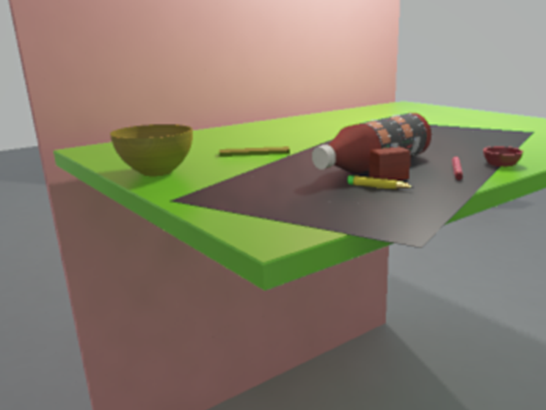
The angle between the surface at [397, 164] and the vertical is 0 deg.
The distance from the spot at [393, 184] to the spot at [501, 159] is 202 millimetres.
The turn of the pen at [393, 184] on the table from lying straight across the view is 30 deg.
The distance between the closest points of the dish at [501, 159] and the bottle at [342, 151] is 80 millimetres.
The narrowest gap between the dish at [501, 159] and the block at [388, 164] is 145 millimetres.
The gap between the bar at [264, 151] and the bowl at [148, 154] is 75 millimetres.
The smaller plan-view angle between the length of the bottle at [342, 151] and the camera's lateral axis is 43 deg.
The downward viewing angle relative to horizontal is 18 deg.
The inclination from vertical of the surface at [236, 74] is 0 deg.
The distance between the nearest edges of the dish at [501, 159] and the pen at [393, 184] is 180 millimetres.
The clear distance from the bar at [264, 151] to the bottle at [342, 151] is 128 millimetres.
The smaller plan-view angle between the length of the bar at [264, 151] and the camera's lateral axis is 3 deg.
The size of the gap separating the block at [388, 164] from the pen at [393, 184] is 11 millimetres.
